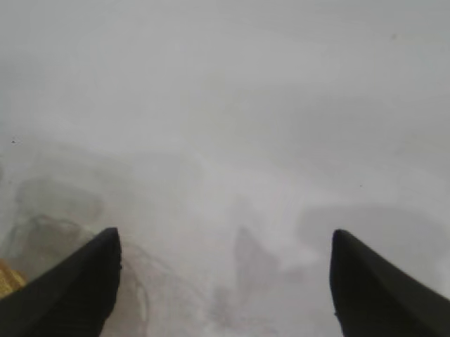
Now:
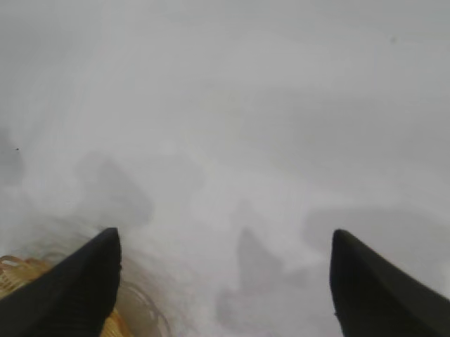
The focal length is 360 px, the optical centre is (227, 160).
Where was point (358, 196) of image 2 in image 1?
[355, 195]
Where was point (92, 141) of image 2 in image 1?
[89, 136]
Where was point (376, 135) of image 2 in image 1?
[374, 134]
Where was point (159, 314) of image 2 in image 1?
[155, 310]
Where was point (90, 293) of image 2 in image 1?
on the gripper
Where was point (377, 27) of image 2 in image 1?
[377, 25]
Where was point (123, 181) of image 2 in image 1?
[120, 176]
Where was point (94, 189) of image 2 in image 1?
[91, 184]
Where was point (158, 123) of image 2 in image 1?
[156, 118]
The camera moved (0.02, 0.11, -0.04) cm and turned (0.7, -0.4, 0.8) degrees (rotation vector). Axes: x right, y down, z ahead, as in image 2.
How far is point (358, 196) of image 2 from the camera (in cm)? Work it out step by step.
Match in image 1: (355, 195)
Lens distortion: small
Without the rotation = (355, 195) rotated by (-0.7, 0.4, -0.8) degrees = (359, 198)
Parallax in y = 198 − 196 = 2 px, too small to triangulate
Estimated depth ≈ 22.8 cm
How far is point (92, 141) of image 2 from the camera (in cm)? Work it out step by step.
Match in image 1: (89, 136)
Lens distortion: small
Without the rotation = (89, 136) rotated by (-0.7, 0.4, -0.8) degrees = (92, 142)
Parallax in y = 142 − 141 = 1 px, too small to triangulate
Estimated depth ≈ 32.6 cm
